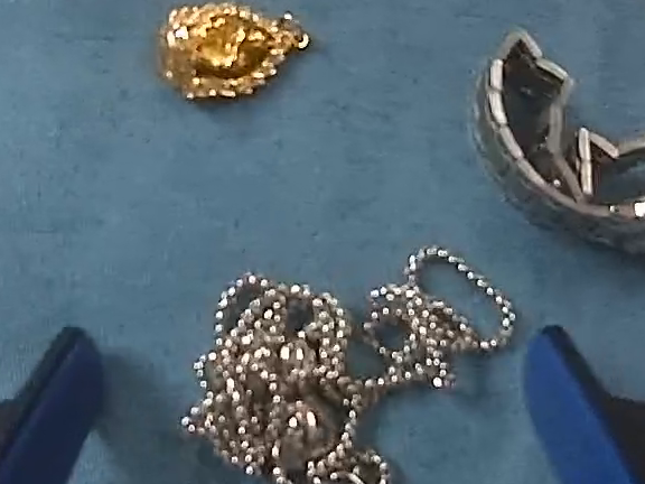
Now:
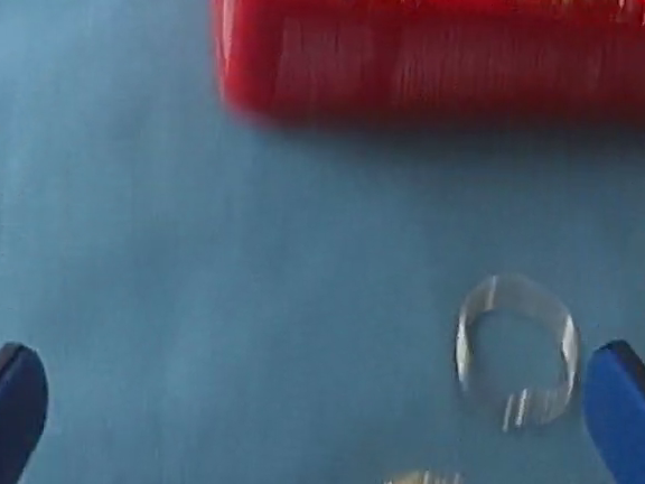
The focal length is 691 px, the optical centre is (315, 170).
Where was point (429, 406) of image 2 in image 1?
out of view
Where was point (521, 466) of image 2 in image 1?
[398, 6]
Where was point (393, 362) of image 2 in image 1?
out of view
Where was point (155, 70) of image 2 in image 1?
out of view
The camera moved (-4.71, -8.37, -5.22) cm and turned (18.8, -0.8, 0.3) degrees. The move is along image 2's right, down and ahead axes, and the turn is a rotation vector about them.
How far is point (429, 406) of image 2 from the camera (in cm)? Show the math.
Same point in image 1: out of view, so can't triangulate
Estimated depth: about 21.4 cm
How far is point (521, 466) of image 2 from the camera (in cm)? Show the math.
Same point in image 1: (398, 6)
Lens distortion: too large to triangulate
Estimated depth: about 20.5 cm
